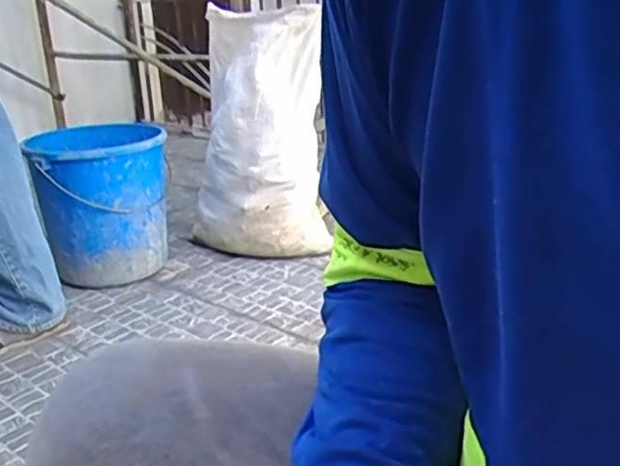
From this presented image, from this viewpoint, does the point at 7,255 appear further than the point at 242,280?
No

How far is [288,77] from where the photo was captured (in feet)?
5.315

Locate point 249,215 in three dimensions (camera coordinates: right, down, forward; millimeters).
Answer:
(-153, -43, 1710)

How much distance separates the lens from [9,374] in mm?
1281

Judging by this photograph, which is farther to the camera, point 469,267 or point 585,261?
point 469,267

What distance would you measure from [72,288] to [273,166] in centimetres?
56.2

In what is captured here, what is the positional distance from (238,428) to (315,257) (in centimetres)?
140.5

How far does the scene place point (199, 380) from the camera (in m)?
0.373

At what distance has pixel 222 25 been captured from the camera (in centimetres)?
165.8

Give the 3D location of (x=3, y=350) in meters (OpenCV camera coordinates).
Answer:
(-0.613, 0.235, 1.340)

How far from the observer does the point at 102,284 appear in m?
1.644

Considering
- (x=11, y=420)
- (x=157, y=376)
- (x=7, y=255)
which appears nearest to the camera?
(x=157, y=376)

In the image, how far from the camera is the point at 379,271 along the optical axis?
37.8 cm

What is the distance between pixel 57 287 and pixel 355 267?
1176mm

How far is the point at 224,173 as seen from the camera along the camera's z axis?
171.9cm

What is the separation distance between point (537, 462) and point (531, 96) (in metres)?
0.129

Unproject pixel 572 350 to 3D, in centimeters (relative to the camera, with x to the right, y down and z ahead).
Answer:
(7.9, 3.5, 20.4)

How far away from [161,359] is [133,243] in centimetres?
129.1

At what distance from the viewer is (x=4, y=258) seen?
1250 mm

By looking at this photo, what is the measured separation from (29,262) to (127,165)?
1.089ft

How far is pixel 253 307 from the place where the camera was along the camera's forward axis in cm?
152.4

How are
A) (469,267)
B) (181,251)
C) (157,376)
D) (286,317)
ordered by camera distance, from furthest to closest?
(181,251) > (286,317) > (157,376) > (469,267)

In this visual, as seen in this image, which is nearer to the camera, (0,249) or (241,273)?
(0,249)
